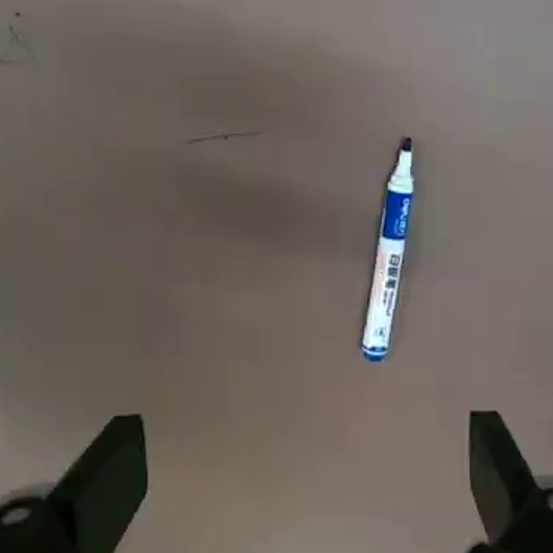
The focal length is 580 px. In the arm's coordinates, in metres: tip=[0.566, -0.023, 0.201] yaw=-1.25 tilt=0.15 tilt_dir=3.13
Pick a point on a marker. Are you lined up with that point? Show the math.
Marker: at (390, 257)
Spot straight below the gripper: (346, 225)
Gap right in the picture ≈ 0.025 m
Gap up in the picture ≈ -0.016 m
Picture right, in the arm's axes = (cos(yaw), sin(yaw)) = (cos(-1.25), sin(-1.25)) = (0.315, -0.949)
Picture up, in the arm's axes = (-sin(yaw), cos(yaw)) = (0.949, 0.315)
Move = gap right × picture right + gap up × picture up = 0.025 × (0.315, -0.949) + (-0.016) × (0.949, 0.315) = (-0.007, -0.029) m
New position = tip + move = (0.566, -0.023) + (-0.007, -0.029) = (0.559, -0.052) m
Length of the move = √((-0.007)² + (-0.029)²) = 0.030 m
Lined up (within 0.02 m)? 0.030 ≥ 0.02, so no
